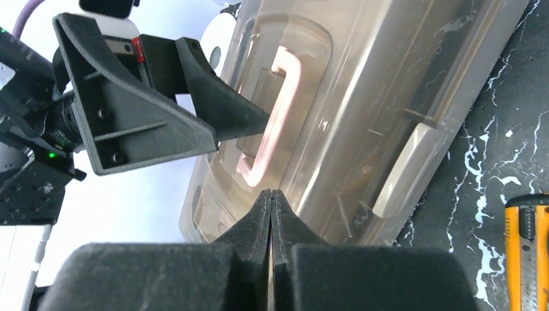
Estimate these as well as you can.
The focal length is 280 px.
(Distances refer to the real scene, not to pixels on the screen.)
From the point at (256,234) to the point at (258,72) it is 20.7 centimeters.
Taking depth into account, the point at (74,240) and the point at (83,45) are 70.8 centimeters apart.
The estimated depth of the point at (83,45) from the camera is 16.5 centimeters.
The point at (74,240) lies at roughly 69.2 centimeters from the camera.
